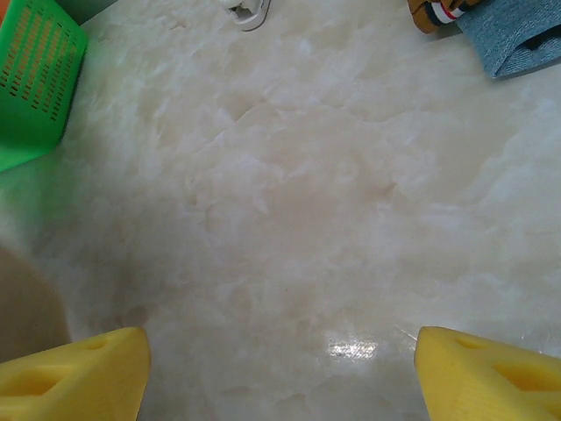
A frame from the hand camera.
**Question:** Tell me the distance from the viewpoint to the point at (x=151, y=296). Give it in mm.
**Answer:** 270 millimetres

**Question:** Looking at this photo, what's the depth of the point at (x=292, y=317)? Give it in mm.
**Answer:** 205 millimetres

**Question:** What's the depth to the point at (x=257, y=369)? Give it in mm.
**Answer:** 206 millimetres

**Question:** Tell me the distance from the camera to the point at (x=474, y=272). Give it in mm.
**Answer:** 165 millimetres

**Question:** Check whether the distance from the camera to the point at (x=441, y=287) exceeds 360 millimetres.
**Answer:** Nope

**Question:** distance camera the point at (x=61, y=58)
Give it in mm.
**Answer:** 435 millimetres

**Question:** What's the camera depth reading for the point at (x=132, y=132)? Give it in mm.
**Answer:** 355 millimetres

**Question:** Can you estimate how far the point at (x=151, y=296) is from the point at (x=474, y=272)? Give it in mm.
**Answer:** 225 millimetres

